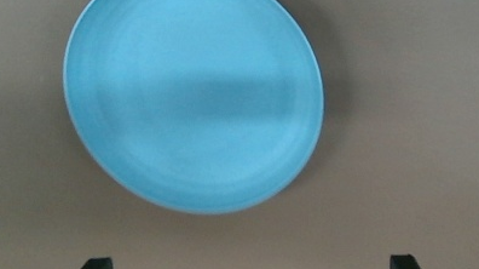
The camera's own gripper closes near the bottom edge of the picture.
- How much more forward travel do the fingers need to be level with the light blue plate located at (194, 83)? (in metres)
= 0.209
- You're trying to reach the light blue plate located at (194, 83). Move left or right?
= left
